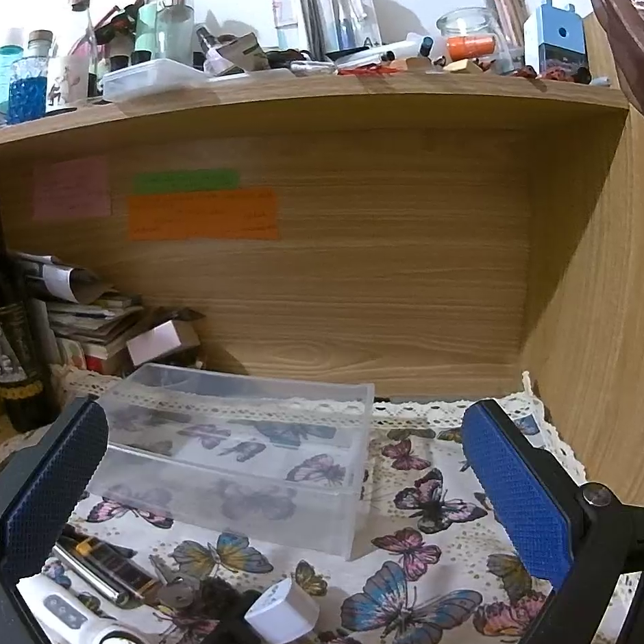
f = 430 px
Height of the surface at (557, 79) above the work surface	35.2 centimeters.
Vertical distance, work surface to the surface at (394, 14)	48.9 centimeters.
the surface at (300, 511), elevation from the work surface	4.8 centimeters.
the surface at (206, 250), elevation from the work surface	18.8 centimeters.
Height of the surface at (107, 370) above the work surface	6.1 centimeters.
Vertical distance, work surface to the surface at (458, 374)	2.2 centimeters.
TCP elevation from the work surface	20.3 centimeters.
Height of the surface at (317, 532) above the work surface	2.5 centimeters.
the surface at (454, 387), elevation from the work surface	0.0 centimeters.
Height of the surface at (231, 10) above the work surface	51.3 centimeters.
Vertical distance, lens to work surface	27.0 centimeters.
